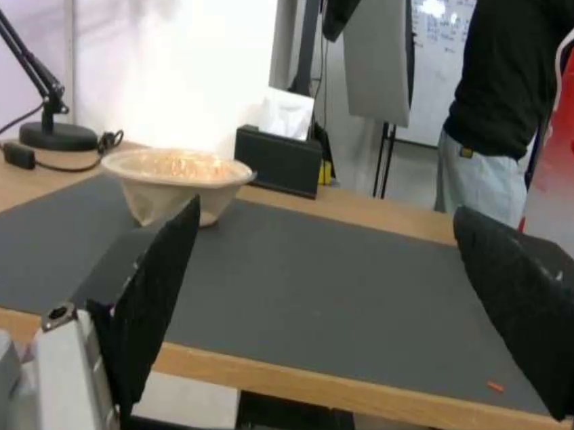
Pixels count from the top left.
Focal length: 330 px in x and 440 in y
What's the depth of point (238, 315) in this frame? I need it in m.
0.334 m.
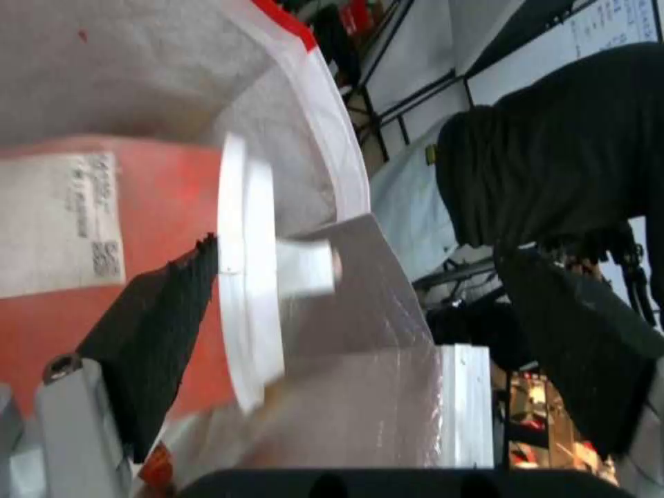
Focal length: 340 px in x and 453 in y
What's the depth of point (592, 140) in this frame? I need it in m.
0.736 m.
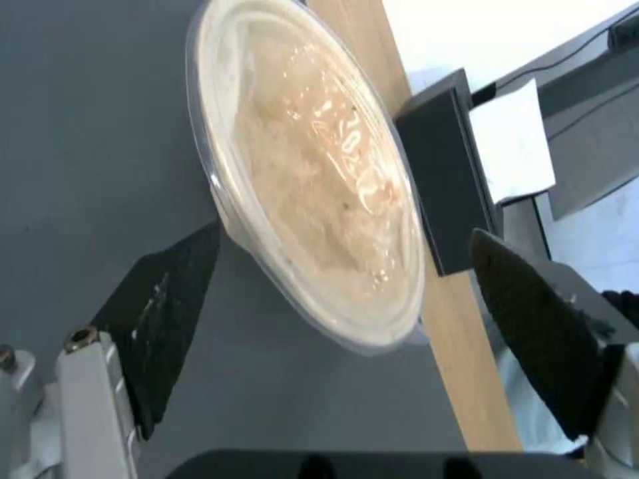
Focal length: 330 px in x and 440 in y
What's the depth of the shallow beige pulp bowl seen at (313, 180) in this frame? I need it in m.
0.226 m.
